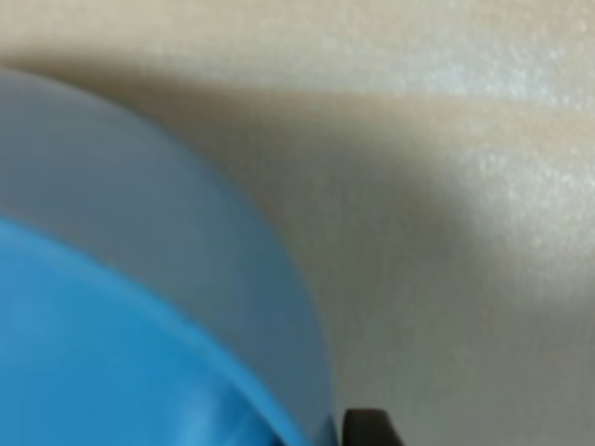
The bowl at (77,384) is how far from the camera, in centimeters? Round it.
Roughly 15 centimeters from the viewpoint.
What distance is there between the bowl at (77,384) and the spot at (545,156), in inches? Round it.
Somewhere around 4 inches.
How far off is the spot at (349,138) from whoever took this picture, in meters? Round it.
Roughly 0.14 meters.
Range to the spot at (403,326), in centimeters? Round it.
Roughly 15 centimeters.
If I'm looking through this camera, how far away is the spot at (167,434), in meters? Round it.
About 0.15 meters.
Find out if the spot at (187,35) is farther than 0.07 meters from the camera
yes
